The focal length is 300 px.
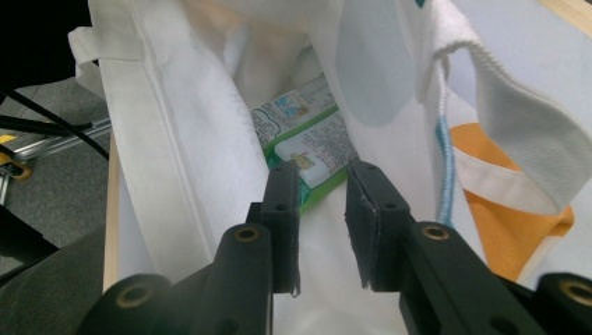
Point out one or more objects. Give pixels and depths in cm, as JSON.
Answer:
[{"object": "bag", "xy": [175, 138], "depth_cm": 18.2}, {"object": "packet", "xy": [307, 136], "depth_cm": 24.9}]

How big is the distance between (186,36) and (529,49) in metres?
0.337

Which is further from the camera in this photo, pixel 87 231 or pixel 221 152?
pixel 87 231

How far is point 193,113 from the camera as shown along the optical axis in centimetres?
19.3

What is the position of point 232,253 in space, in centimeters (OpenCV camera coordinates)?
(-1.3, 1.8, 6.3)

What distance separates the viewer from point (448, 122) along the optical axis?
0.255 metres

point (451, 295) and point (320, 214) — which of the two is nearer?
point (451, 295)

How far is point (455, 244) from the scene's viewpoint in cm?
6.3

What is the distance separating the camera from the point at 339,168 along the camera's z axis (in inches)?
9.20

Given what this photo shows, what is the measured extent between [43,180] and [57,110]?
1.259 ft

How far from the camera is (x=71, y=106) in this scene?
1.383 metres

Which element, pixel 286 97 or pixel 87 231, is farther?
pixel 87 231

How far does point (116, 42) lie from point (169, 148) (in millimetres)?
90

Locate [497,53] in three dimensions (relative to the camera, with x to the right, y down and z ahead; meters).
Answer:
(0.212, -0.119, 0.316)

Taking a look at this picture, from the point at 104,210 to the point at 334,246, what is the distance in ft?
3.660

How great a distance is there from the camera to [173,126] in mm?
186

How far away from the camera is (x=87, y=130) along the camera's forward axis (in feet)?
4.186

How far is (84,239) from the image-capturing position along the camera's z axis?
40.8 cm
